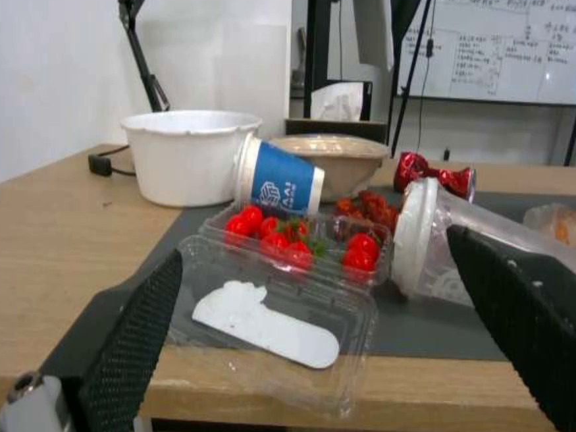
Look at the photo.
Seen from the camera, the spot at pixel (266, 355) lies at a depth of 9.2 in.
The depth at the spot at pixel (488, 294) is 3.8 in.
From where the picture was taken, the spot at pixel (305, 306) is about 10.8 in away.
